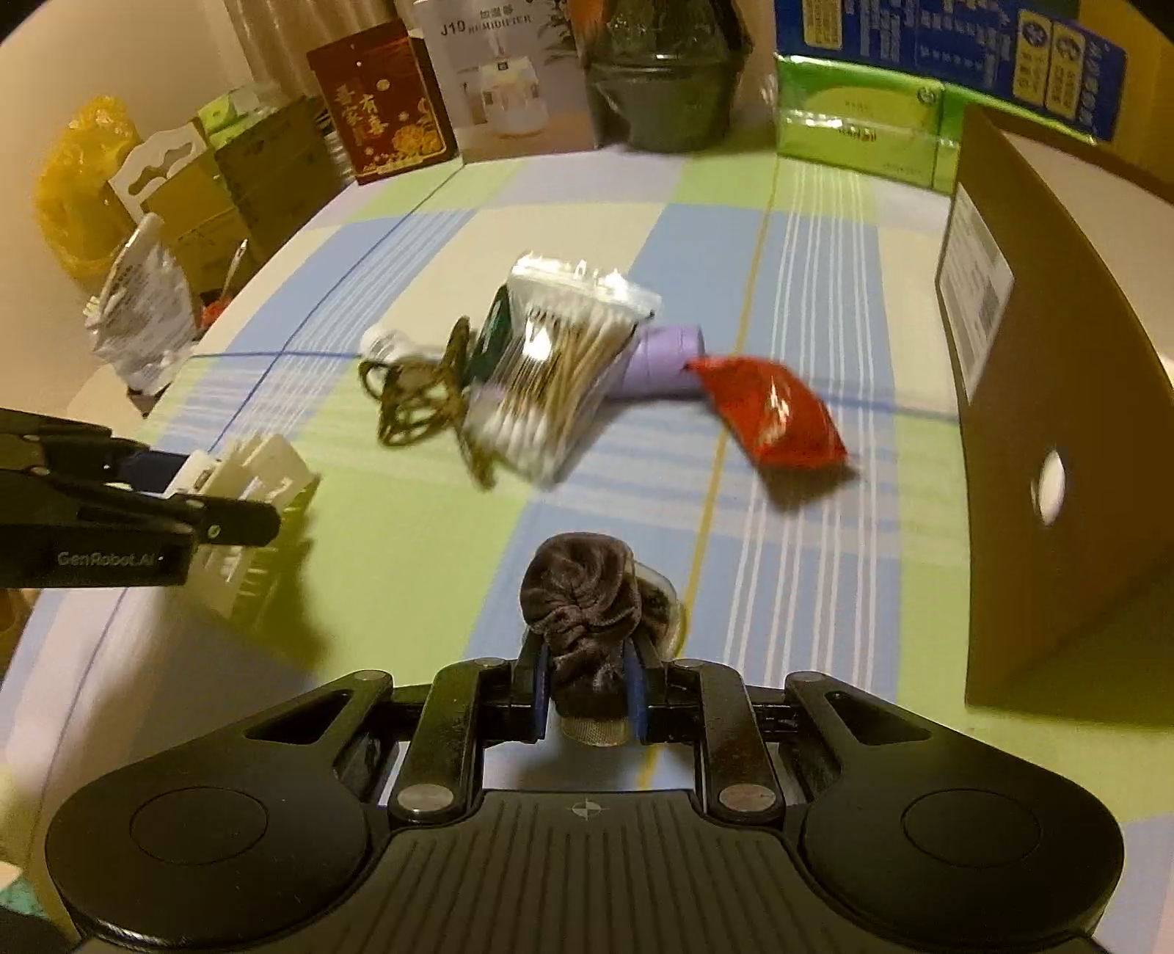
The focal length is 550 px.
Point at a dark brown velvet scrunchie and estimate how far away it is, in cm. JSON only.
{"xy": [584, 609], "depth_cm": 12.0}
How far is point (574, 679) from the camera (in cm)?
11.5
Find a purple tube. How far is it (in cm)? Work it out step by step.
Position in the image: (661, 361)
Edges: (653, 326), (656, 399)
Apparent size = sqrt((656 - 653)^2 + (399 - 326)^2) = 73 px
Physical size: about 3.1 cm
Depth = focal length * physical size / apparent size = 550 * 3.1 / 73 = 23.4 cm
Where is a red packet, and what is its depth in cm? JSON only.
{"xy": [770, 418], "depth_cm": 18.0}
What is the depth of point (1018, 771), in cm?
5.0
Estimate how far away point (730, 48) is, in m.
0.29
